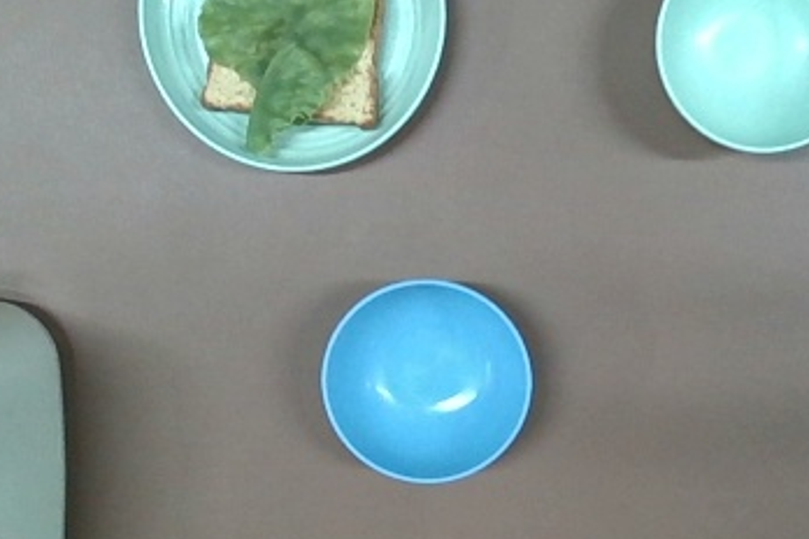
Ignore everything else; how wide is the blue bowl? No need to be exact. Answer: Roughly 139mm
